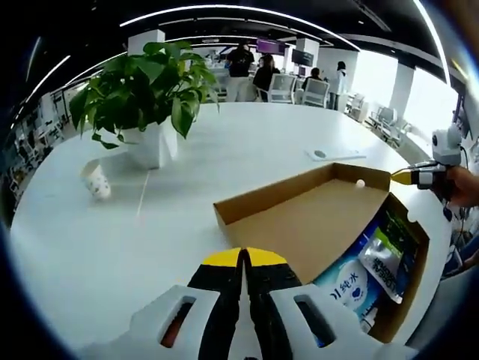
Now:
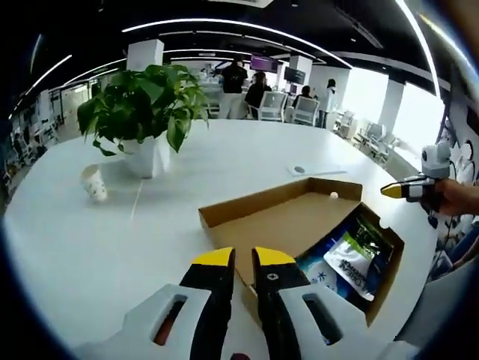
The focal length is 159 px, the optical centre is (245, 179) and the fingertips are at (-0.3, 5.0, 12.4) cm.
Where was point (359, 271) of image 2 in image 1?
[390, 272]
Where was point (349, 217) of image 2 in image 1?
[380, 209]
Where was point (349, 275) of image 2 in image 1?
[381, 276]
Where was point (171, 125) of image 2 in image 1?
[175, 108]
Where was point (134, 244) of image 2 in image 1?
[142, 246]
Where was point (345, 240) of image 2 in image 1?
[377, 236]
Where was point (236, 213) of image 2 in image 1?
[257, 206]
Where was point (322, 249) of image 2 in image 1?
[355, 247]
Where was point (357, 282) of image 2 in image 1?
[388, 283]
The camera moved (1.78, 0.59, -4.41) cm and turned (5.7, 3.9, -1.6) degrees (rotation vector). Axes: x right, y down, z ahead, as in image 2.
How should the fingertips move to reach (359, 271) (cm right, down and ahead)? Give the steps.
In image 1: (390, 272)
Lens distortion: too large to triangulate
Depth ≈ 16.6 cm
Right of the camera ≈ 17.8 cm
Down from the camera ≈ 14.4 cm
Offset = (right, down, depth) - fingertips = (17.8, 14.4, 16.6) - (-0.3, 5.0, 12.4) = (18.1, 9.4, 4.2) cm
Between the fingers? no
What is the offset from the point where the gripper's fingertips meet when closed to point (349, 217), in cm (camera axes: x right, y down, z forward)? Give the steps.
In image 1: (380, 209)
Lens distortion: too large to triangulate
Depth ≈ 26.1 cm
Right of the camera ≈ 21.0 cm
Down from the camera ≈ 7.6 cm
Offset = (right, down, depth) - fingertips = (21.0, 7.6, 26.1) - (-0.3, 5.0, 12.4) = (21.3, 2.6, 13.7) cm
Between the fingers? no
